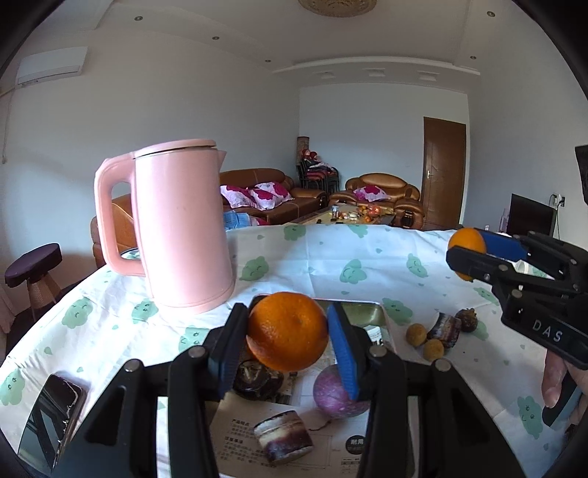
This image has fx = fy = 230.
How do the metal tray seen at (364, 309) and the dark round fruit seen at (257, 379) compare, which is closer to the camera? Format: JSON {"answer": "dark round fruit"}
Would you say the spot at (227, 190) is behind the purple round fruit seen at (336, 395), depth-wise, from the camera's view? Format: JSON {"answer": true}
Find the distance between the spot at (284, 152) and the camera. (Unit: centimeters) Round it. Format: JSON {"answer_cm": 406}
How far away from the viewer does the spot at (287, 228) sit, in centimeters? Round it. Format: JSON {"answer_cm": 45}
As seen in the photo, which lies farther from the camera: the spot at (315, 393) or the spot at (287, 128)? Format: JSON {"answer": "spot at (287, 128)"}
